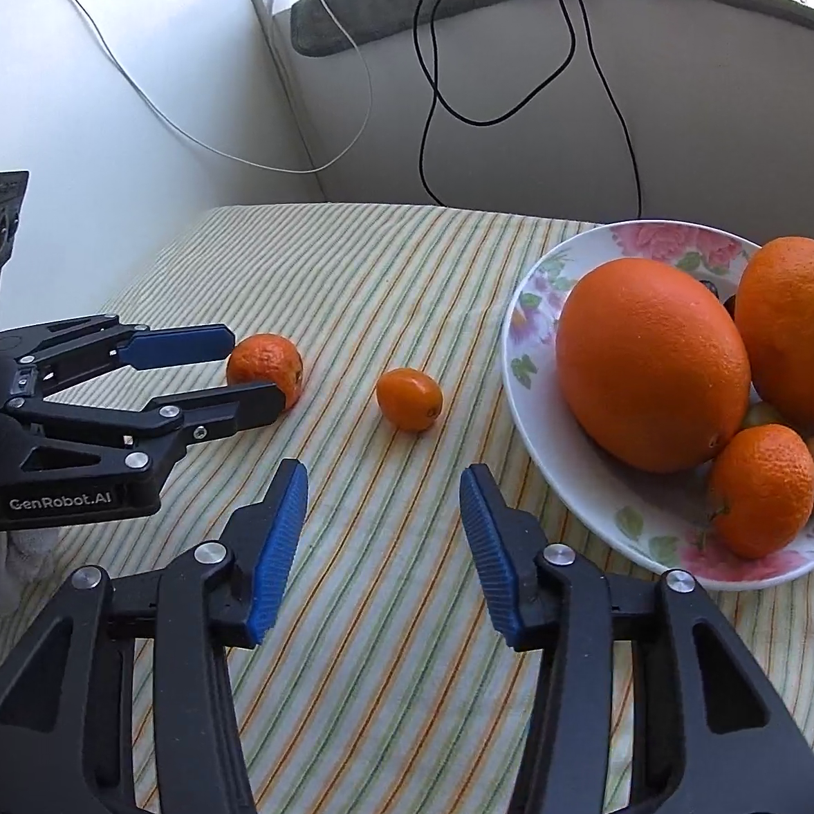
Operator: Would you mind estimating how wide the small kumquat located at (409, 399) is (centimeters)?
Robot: 2.9
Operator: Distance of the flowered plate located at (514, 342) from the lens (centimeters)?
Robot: 15.2
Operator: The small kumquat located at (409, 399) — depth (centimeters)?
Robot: 16.7
